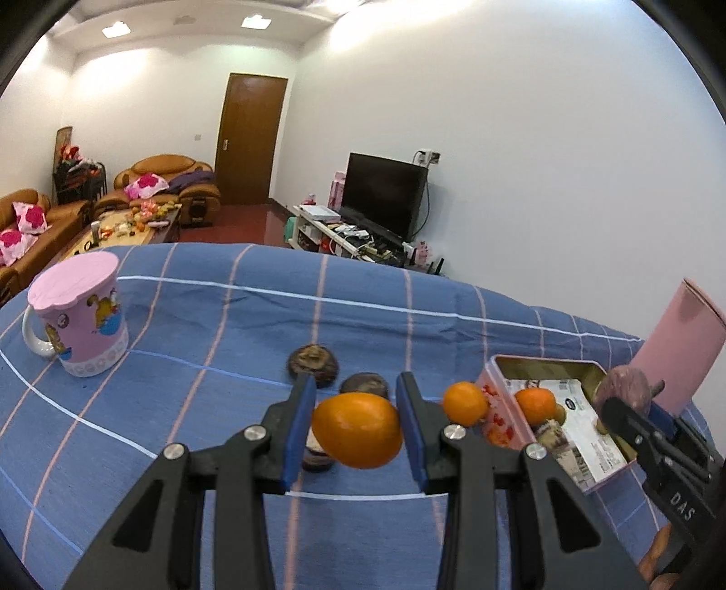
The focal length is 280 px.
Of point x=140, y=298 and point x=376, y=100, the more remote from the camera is point x=376, y=100.
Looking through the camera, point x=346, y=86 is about 2019 millimeters away.
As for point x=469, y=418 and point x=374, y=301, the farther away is point x=374, y=301.
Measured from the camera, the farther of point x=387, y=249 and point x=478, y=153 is point x=387, y=249.
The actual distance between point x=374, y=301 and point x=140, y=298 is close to 256 millimeters.
